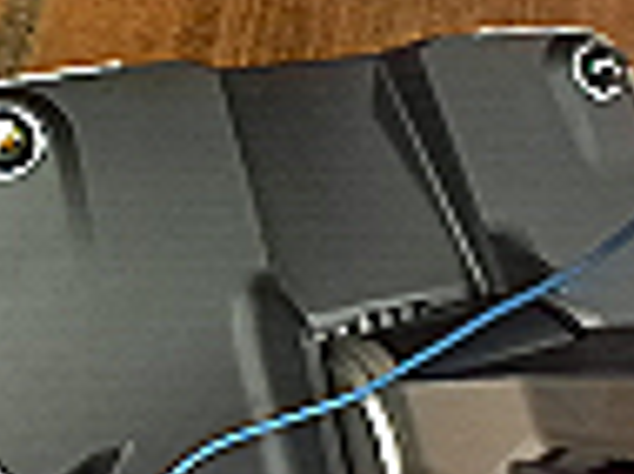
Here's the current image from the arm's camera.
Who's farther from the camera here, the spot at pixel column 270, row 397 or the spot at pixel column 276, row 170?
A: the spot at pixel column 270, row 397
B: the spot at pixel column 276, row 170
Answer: B
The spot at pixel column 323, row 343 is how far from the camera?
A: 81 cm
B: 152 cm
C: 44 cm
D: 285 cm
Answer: C
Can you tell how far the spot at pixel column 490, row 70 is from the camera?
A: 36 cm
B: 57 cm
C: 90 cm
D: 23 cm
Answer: B
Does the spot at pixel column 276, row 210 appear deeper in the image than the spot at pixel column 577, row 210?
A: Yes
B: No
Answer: B
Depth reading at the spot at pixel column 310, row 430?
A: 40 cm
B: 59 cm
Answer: A
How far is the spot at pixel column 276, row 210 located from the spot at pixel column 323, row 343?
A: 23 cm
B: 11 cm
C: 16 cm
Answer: B
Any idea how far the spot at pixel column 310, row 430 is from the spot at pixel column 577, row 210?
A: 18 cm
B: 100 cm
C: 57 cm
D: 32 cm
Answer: D
